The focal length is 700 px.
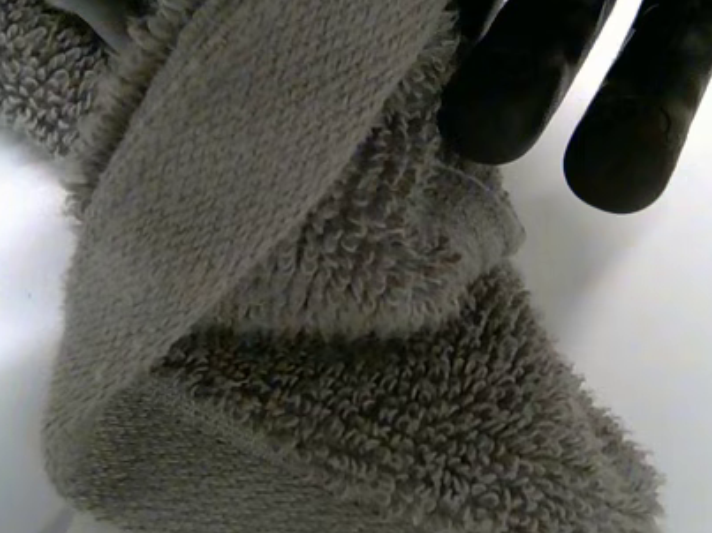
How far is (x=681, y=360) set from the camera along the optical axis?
0.533 ft

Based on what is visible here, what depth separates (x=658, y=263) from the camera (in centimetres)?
18.2

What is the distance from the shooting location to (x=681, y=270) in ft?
0.600

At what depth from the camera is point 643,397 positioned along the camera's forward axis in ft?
0.500

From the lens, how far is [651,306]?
0.560 ft

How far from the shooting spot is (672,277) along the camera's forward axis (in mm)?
180

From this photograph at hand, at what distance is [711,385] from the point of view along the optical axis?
161mm
